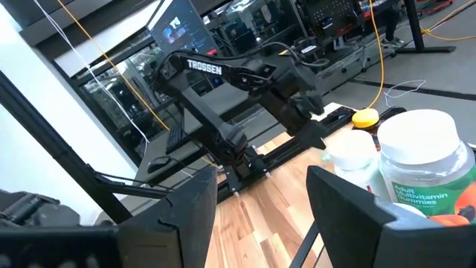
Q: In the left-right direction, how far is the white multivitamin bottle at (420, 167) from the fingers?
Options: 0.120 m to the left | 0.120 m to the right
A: 0.120 m to the right
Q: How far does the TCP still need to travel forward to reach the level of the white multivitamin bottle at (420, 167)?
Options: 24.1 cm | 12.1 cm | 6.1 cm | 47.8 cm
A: 6.1 cm
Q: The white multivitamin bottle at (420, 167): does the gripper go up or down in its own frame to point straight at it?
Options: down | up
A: down
